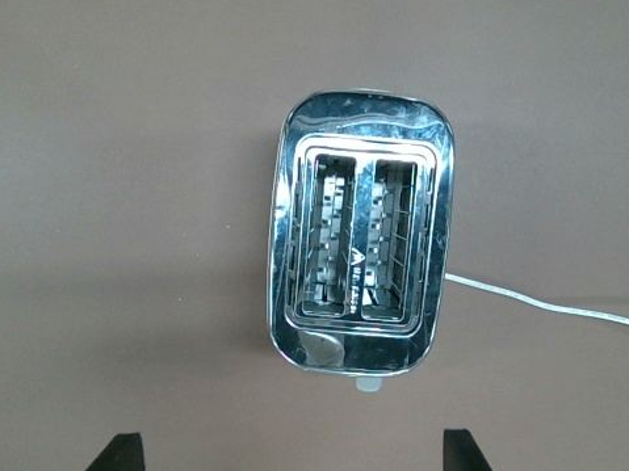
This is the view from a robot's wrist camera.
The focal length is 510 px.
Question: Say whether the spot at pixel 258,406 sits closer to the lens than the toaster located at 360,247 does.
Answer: no

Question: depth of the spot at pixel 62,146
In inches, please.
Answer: about 24.4 inches

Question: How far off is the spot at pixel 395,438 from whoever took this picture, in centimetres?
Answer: about 64.0 centimetres

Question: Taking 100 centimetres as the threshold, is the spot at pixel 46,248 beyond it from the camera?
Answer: no

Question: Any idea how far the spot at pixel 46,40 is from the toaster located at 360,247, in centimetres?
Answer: about 46.1 centimetres

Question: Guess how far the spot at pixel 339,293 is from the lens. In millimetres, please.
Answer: about 492 millimetres

